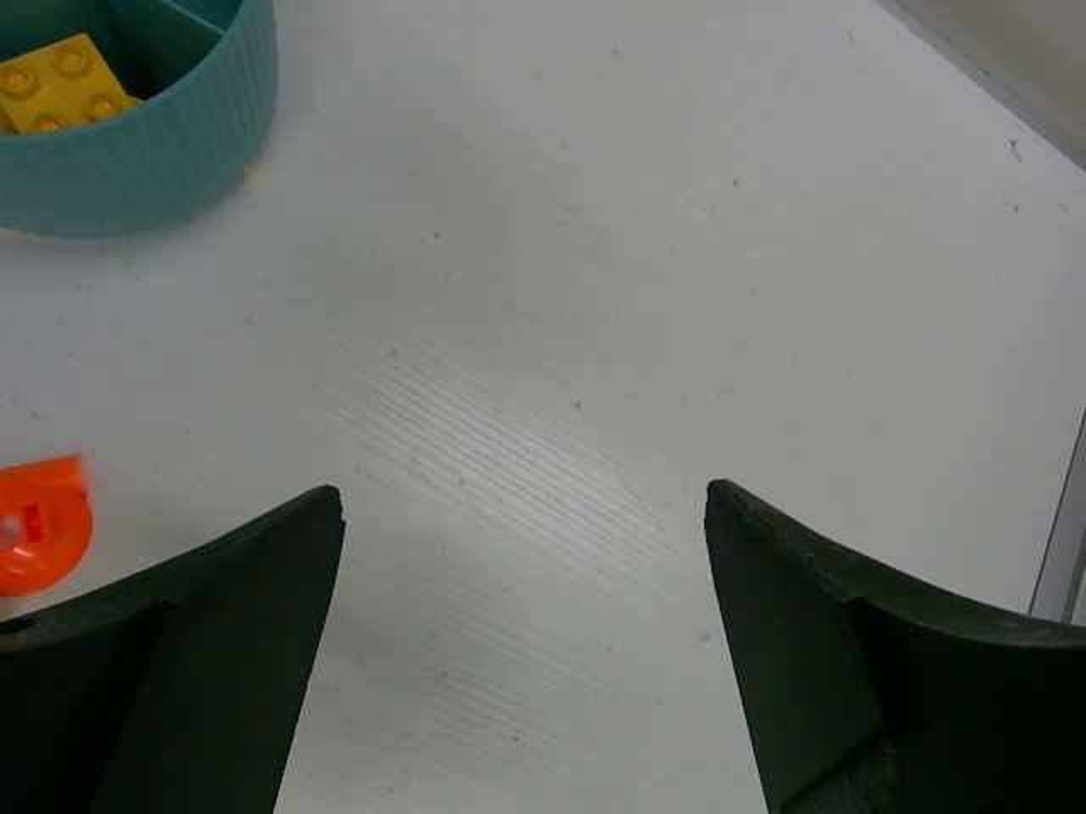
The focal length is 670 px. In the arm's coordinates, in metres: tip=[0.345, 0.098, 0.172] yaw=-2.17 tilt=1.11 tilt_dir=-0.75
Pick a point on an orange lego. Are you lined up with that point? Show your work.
Orange lego: pixel (46, 524)
Spot straight below the gripper: (439, 527)
Gap right in the picture ≈ -0.143 m
Gap up in the picture ≈ 0.000 m
Picture right, in the arm's axes = (cos(yaw), sin(yaw)) = (cos(-2.17), sin(-2.17)) = (-0.564, -0.826)
Picture up, in the arm's axes = (-sin(yaw), cos(yaw)) = (0.826, -0.564)
Move = gap right × picture right + gap up × picture up = -0.143 × (-0.564, -0.826) + 0.000 × (0.826, -0.564) = (0.081, 0.118) m
Target = tip + move = (0.345, 0.098) + (0.081, 0.118) = (0.426, 0.216) m
Distance to move = √(0.081² + 0.118²) = 0.143 m
Lined up (within 0.02 m)? 0.143 ≥ 0.02, so no
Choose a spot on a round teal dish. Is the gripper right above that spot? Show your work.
Round teal dish: pixel (133, 170)
Spot straight below the gripper: (439, 527)
Gap right in the picture ≈ -0.107 m
Gap up in the picture ≈ 0.106 m
Picture right, in the arm's axes = (cos(yaw), sin(yaw)) = (cos(-2.17), sin(-2.17)) = (-0.564, -0.826)
Picture up, in the arm's axes = (-sin(yaw), cos(yaw)) = (0.826, -0.564)
Move = gap right × picture right + gap up × picture up = -0.107 × (-0.564, -0.826) + 0.106 × (0.826, -0.564) = (0.148, 0.029) m
Target = tip + move = (0.345, 0.098) + (0.148, 0.029) = (0.493, 0.127) m
Distance to move = √(0.148² + 0.029²) = 0.151 m
Lined up (within 0.02 m)? 0.151 ≥ 0.02, so no
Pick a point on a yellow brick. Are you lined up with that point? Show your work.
Yellow brick: pixel (58, 85)
Spot straight below the gripper: (439, 527)
Gap right in the picture ≈ -0.126 m
Gap up in the picture ≈ 0.125 m
Picture right, in the arm's axes = (cos(yaw), sin(yaw)) = (cos(-2.17), sin(-2.17)) = (-0.564, -0.826)
Picture up, in the arm's axes = (-sin(yaw), cos(yaw)) = (0.826, -0.564)
Move = gap right × picture right + gap up × picture up = -0.126 × (-0.564, -0.826) + 0.125 × (0.826, -0.564) = (0.174, 0.034) m
Target = tip + move = (0.345, 0.098) + (0.174, 0.034) = (0.519, 0.132) m
Distance to move = √(0.174² + 0.034²) = 0.177 m
Lined up (within 0.02 m)? 0.177 ≥ 0.02, so no
